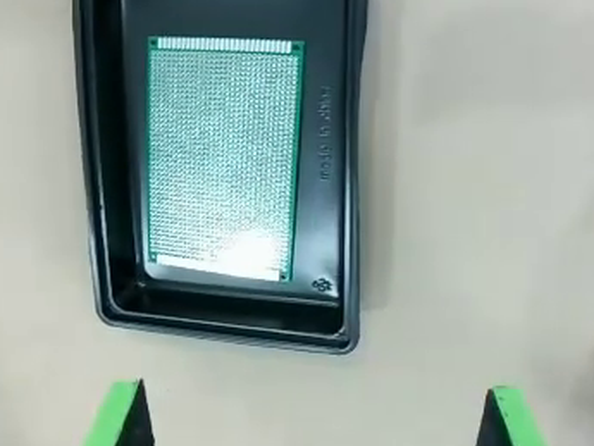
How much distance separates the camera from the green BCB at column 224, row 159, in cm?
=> 30.1 cm
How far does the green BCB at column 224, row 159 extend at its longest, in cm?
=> 11.7 cm
